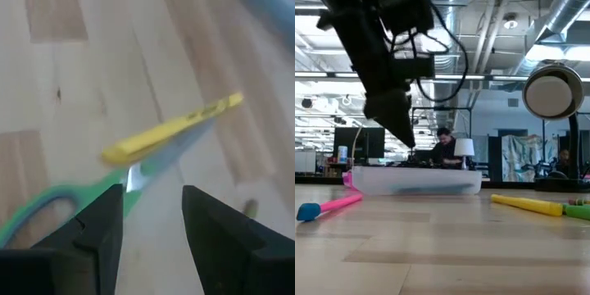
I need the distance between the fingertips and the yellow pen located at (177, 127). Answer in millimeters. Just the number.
110
